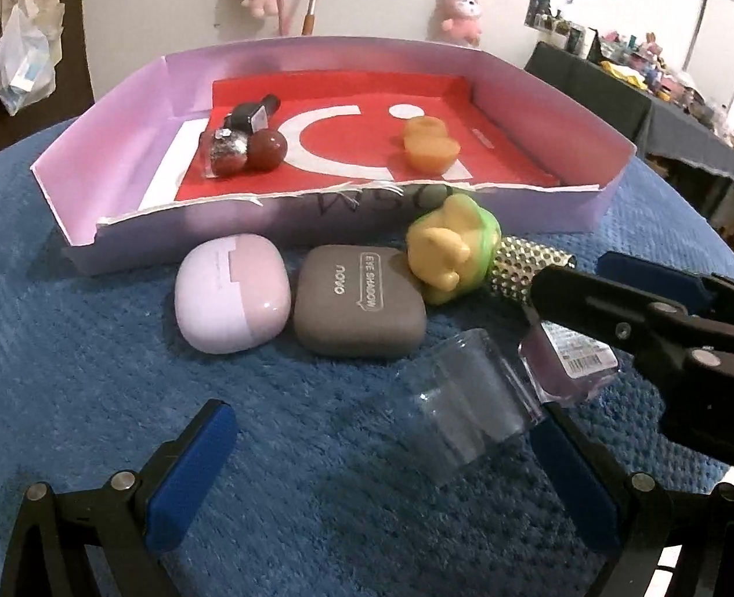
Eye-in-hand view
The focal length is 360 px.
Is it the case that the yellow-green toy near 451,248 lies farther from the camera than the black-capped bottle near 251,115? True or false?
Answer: False.
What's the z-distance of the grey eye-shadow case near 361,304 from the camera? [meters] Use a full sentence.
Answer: The grey eye-shadow case near 361,304 appears at a camera distance of 0.128 m.
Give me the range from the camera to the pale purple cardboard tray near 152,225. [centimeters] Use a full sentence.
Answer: The pale purple cardboard tray near 152,225 is at a depth of 12.7 cm.
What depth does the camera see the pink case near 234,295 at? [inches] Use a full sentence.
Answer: Relative to the camera, the pink case near 234,295 sits at a depth of 4.7 in.
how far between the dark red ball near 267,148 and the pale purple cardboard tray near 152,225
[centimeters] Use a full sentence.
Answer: The pale purple cardboard tray near 152,225 lies at a distance from the dark red ball near 267,148 of about 10.3 cm.
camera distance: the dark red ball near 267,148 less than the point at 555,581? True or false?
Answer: False.
